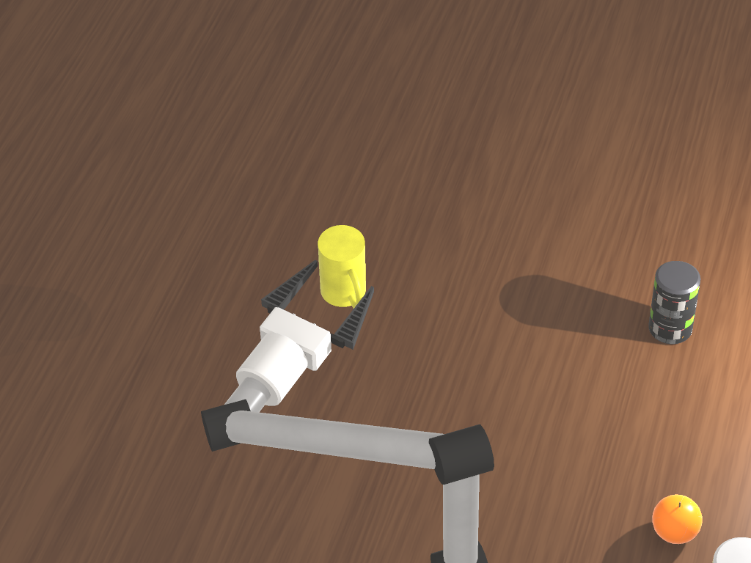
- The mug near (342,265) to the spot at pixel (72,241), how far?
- Just about 0.55 meters.
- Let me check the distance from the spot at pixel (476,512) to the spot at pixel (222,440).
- Best guess: 0.39 meters.
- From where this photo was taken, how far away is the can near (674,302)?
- About 2.59 meters.
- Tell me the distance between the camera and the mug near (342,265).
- It's roughly 2.51 meters from the lens.
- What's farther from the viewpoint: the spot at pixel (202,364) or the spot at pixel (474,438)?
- The spot at pixel (202,364).
